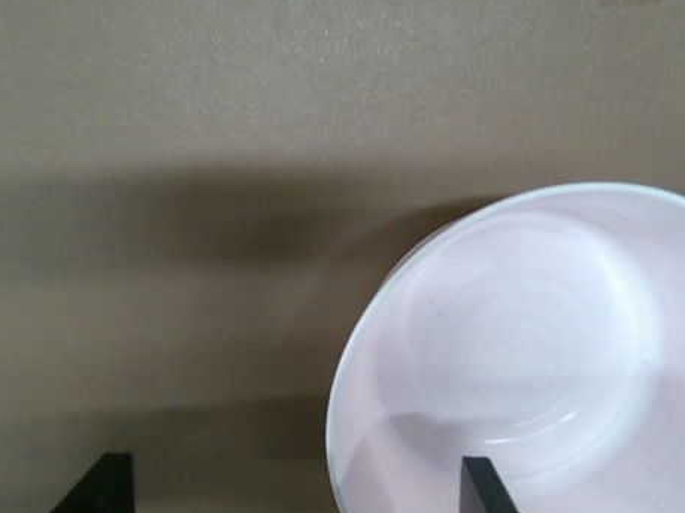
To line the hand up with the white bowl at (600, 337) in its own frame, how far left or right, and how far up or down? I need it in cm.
right by 9.3, up by 3.4
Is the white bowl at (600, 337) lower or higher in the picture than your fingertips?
higher
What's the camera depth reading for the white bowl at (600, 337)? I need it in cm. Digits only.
17.8
